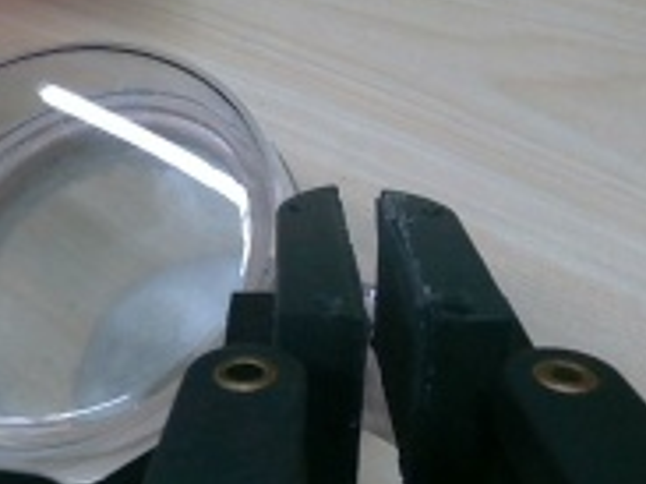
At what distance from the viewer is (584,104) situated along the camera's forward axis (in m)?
0.246

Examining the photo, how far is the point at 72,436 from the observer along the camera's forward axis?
11.5 centimetres

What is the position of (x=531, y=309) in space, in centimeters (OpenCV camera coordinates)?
(5.8, 1.8, 21.7)

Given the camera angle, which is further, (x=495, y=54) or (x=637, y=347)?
(x=495, y=54)

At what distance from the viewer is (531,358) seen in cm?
7.5

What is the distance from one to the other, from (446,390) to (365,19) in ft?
0.731

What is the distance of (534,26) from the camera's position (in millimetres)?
264

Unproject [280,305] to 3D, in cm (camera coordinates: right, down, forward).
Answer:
(-0.4, 0.6, 7.9)

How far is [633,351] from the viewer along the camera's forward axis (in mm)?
208

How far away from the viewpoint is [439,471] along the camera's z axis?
7.9 cm

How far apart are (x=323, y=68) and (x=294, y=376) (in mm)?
213

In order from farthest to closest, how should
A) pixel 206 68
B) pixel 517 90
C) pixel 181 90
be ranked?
1. pixel 206 68
2. pixel 517 90
3. pixel 181 90

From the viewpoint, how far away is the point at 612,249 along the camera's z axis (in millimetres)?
222

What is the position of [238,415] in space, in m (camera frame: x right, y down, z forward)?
(-0.007, 0.015, 0.066)

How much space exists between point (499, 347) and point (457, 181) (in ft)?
0.554

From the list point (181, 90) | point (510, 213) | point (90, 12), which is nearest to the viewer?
point (181, 90)

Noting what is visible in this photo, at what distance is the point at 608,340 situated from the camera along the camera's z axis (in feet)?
0.689

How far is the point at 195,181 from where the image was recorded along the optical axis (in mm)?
144

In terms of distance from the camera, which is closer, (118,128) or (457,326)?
(457,326)

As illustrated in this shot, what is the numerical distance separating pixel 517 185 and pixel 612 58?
0.192 ft

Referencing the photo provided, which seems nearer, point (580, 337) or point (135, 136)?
point (135, 136)

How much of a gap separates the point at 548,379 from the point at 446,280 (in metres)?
0.015

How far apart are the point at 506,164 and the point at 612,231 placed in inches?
1.47
